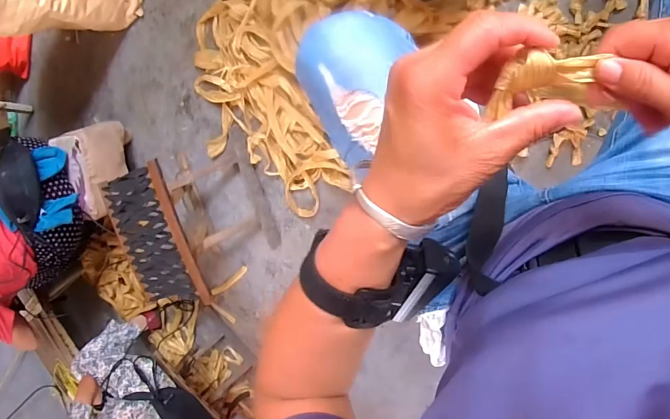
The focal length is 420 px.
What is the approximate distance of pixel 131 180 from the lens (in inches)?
33.93

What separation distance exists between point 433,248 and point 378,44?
0.191 m

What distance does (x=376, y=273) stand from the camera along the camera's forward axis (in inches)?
9.56

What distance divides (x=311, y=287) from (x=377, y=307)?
0.044 meters

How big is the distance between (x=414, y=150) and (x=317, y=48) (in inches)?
8.76

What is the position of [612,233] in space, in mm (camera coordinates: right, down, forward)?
(234, 24, 299)

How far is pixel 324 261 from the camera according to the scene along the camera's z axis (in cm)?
25.6

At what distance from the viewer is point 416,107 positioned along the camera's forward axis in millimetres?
183

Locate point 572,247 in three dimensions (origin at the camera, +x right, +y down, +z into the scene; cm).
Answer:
(20.1, 3.5, 31.4)

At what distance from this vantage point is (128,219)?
91.5cm

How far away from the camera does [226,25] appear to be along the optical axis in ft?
3.058

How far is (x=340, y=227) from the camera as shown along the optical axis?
247 millimetres

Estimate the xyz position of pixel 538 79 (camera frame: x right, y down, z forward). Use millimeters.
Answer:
(100, -66, 184)

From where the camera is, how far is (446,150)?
0.191 m

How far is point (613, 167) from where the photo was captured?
1.209 ft
